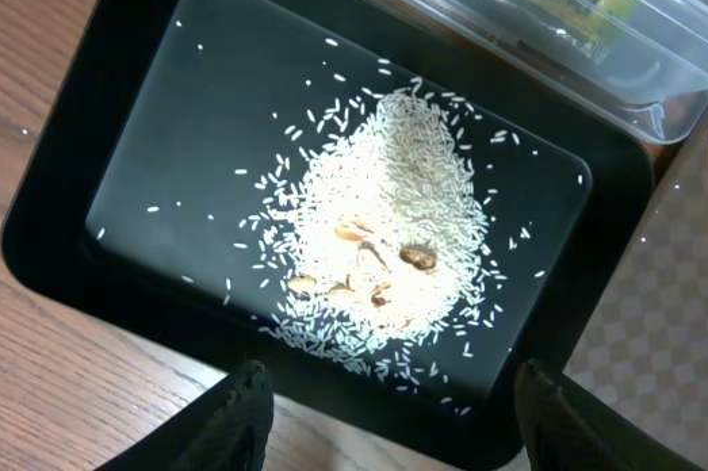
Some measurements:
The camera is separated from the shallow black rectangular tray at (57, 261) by 221 millimeters.
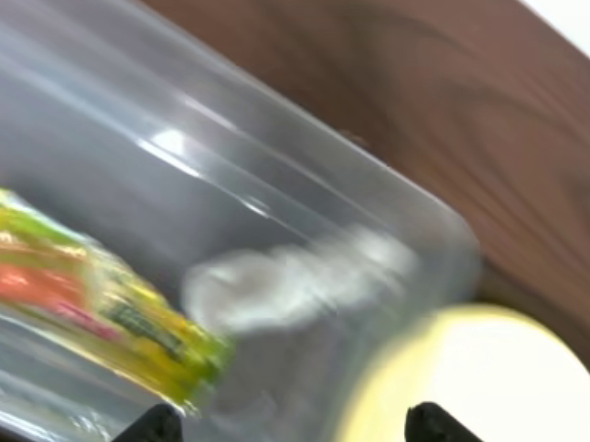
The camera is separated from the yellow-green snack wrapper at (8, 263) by 222 millimeters.
